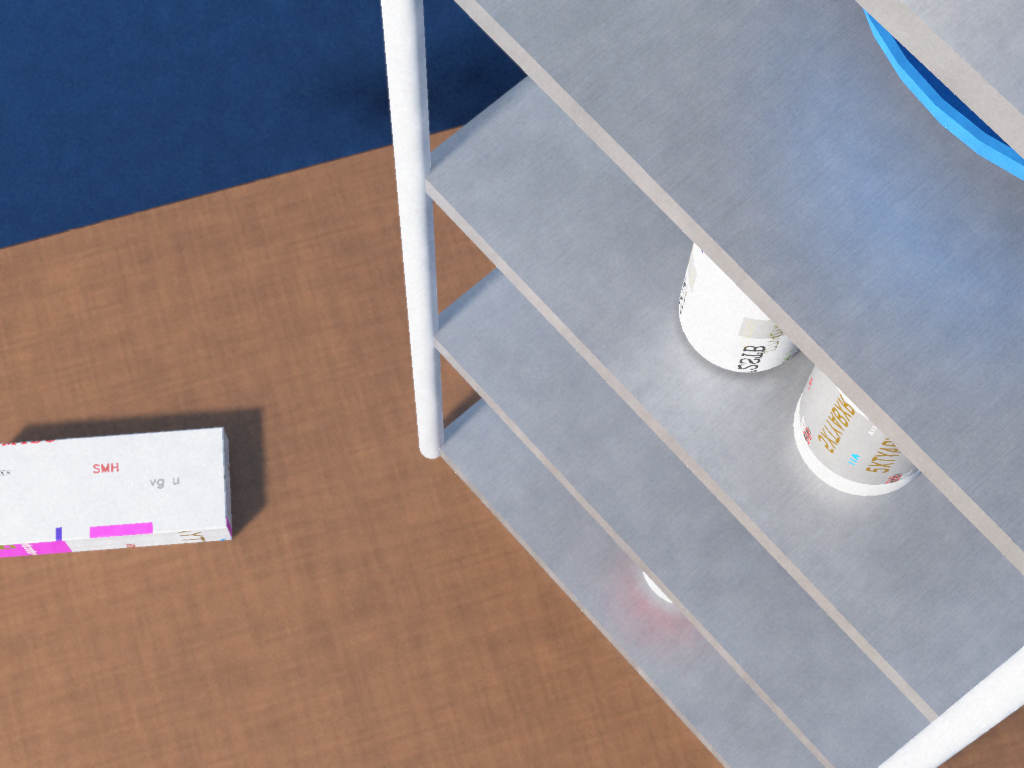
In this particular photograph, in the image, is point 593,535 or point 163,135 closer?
point 593,535

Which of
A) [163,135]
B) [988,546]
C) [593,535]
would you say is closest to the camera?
[988,546]

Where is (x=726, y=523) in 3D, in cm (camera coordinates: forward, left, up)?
(97.1, -10.4, -6.7)

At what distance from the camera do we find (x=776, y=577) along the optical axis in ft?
3.156

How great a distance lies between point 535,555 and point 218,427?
19.7 centimetres

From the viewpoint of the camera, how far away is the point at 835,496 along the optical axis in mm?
785

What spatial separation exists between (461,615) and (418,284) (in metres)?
0.285

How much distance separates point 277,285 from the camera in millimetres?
1220

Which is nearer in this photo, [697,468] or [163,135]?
[697,468]

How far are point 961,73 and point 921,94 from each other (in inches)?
5.38

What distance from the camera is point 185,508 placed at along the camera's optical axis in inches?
45.03

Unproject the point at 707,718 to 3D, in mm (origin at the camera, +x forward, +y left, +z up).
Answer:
(1122, -109, -187)

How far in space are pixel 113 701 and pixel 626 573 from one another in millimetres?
299

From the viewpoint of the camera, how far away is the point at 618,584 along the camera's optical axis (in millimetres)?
1147

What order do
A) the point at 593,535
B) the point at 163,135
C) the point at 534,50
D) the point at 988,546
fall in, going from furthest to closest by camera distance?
the point at 163,135 → the point at 593,535 → the point at 988,546 → the point at 534,50

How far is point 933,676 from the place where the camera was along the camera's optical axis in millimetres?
762

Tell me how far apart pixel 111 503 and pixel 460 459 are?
0.201 m

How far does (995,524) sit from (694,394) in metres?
0.220

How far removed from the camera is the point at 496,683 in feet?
3.741

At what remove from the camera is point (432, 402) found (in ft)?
3.579

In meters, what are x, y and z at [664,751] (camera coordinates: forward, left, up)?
(1.129, -0.086, -0.206)

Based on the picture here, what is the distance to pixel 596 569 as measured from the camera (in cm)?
115.0

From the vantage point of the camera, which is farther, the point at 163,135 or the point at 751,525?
the point at 163,135
